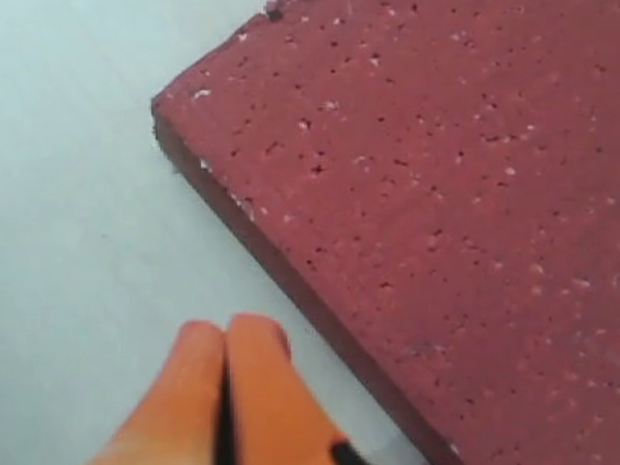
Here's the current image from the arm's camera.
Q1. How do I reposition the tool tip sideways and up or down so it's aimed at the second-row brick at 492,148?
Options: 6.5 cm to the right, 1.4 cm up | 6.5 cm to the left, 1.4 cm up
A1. 6.5 cm to the right, 1.4 cm up

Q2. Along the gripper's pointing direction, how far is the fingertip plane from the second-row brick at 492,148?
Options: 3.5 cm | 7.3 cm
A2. 7.3 cm

